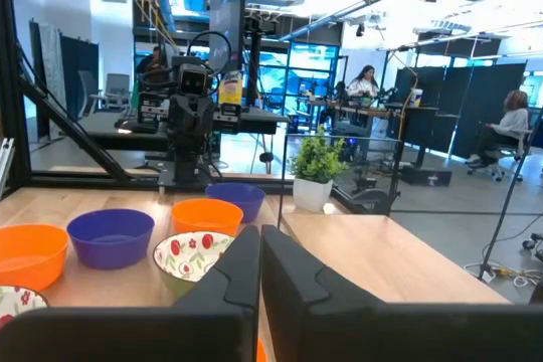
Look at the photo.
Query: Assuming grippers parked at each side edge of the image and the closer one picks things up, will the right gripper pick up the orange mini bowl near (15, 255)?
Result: No.
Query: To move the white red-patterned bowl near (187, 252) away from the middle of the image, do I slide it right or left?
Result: Left.
